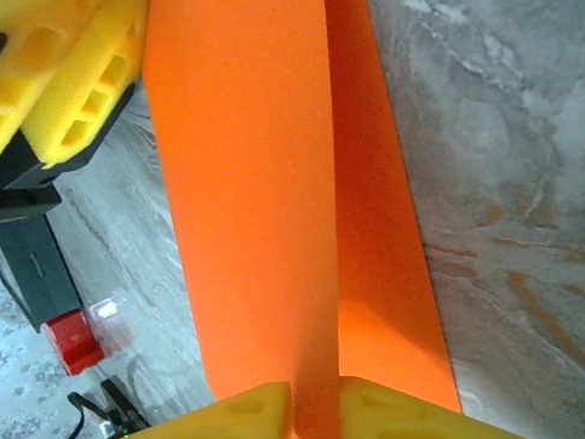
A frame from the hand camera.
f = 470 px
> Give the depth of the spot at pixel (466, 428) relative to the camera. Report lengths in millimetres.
69 mm
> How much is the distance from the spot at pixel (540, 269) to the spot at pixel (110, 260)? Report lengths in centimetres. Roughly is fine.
26 cm
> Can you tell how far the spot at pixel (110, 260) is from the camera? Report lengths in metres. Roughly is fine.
0.29 m
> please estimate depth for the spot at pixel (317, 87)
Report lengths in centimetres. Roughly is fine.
9 cm
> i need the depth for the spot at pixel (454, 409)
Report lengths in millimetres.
100 mm
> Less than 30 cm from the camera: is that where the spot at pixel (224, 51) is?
yes
